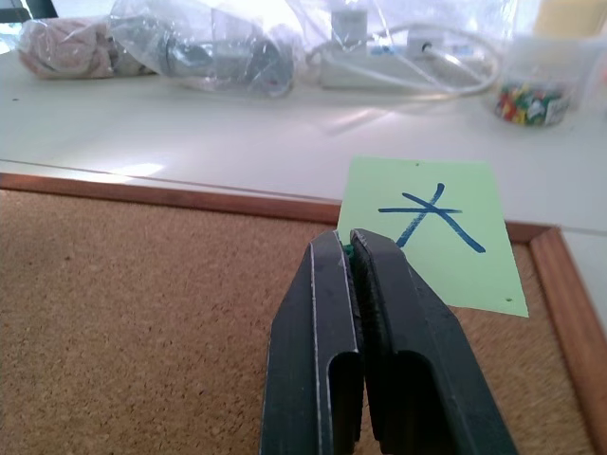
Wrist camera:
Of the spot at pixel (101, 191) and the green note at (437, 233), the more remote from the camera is the spot at pixel (101, 191).
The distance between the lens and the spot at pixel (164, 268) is 202 mm.
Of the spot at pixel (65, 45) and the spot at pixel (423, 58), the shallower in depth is the spot at pixel (423, 58).
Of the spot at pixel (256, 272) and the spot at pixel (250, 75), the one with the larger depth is the spot at pixel (250, 75).
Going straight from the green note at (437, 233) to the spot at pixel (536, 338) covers 59 mm.
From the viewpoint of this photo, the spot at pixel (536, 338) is 154 mm away.
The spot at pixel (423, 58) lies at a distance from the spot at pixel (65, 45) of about 437 mm.
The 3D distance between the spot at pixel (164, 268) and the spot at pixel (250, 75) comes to 289 mm.
